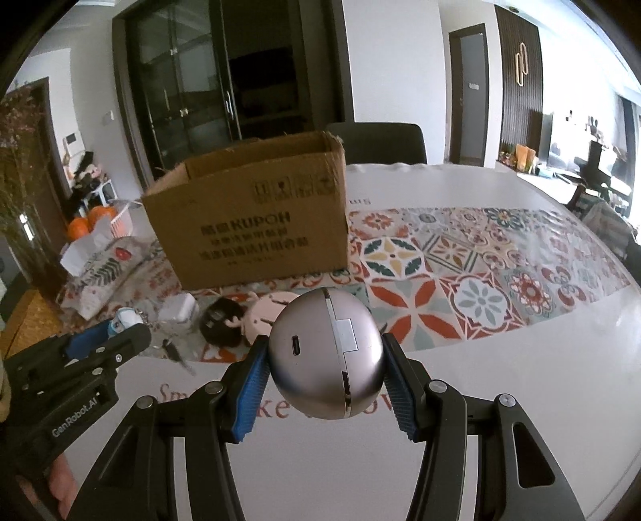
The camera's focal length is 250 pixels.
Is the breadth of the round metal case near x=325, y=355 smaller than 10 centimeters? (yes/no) yes
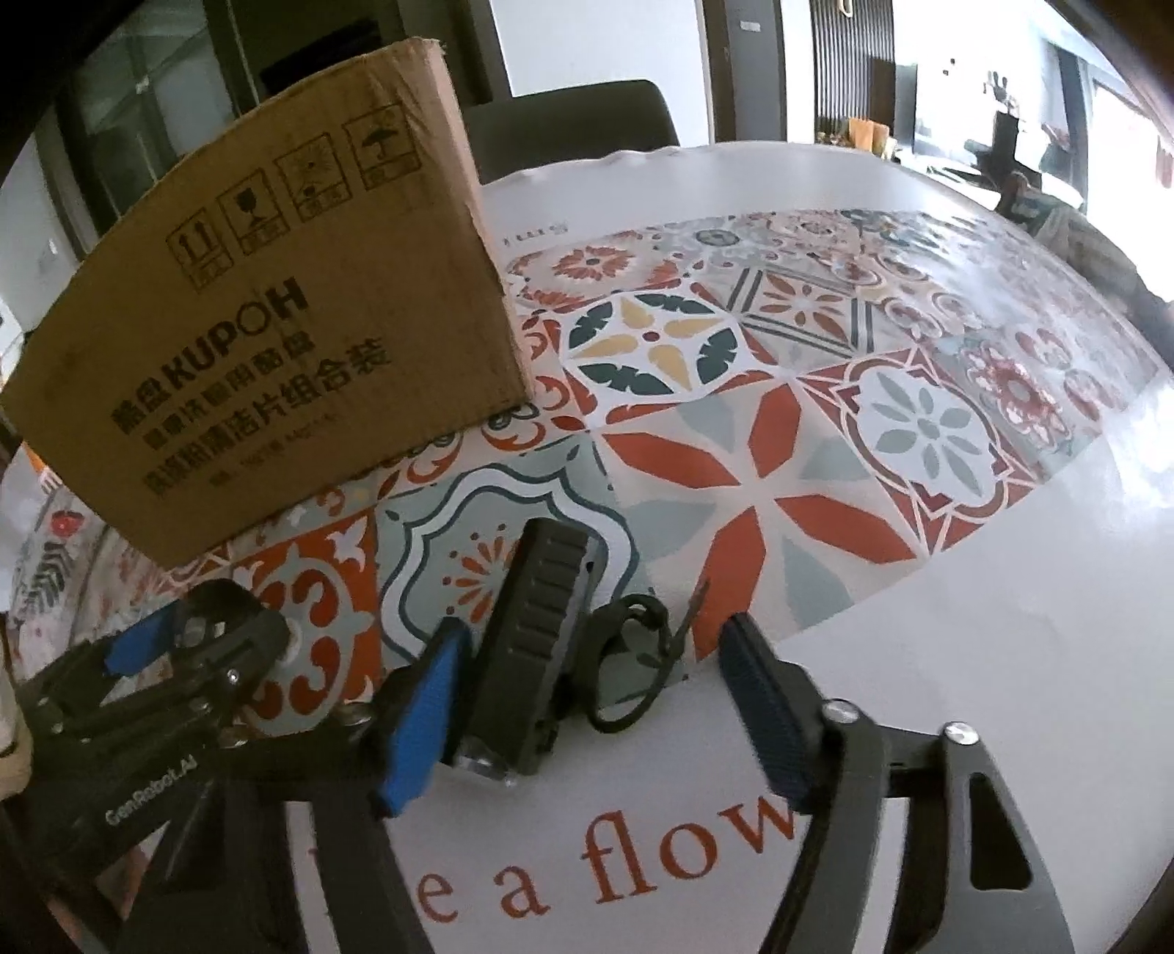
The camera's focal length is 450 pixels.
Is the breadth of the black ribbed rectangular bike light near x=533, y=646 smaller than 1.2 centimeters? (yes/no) no
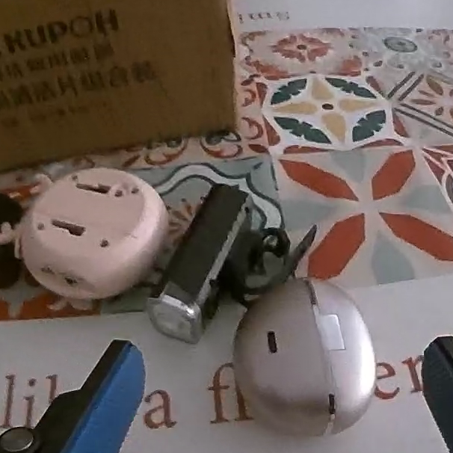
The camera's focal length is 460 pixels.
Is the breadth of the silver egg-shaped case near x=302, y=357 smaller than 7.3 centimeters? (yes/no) yes
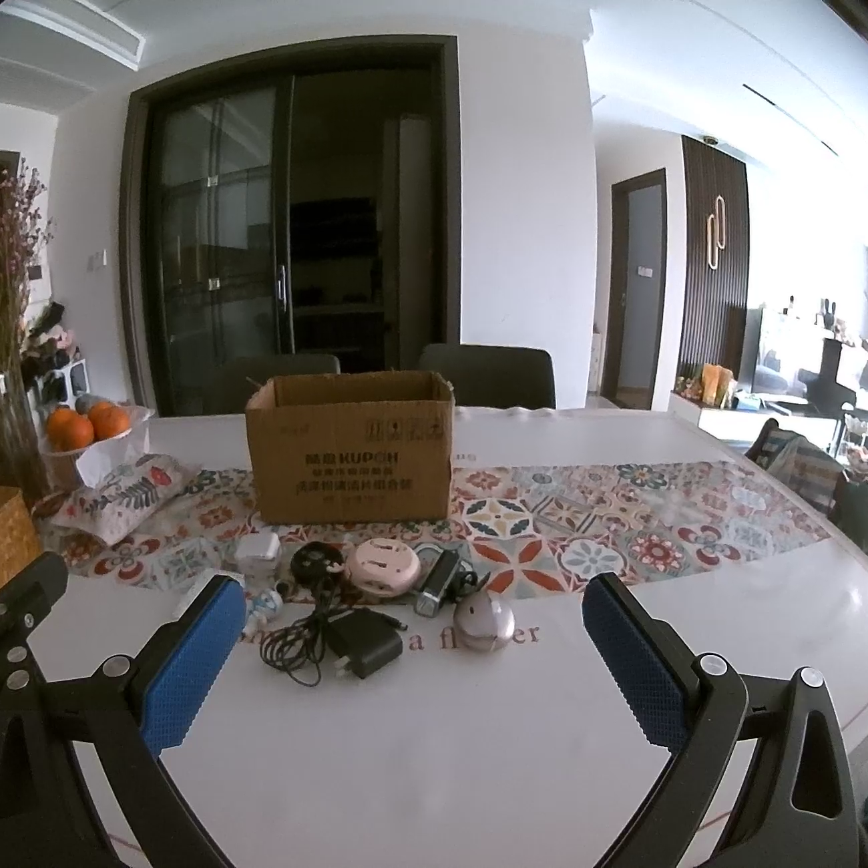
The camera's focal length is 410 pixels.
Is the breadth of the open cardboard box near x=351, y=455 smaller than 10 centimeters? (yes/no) no
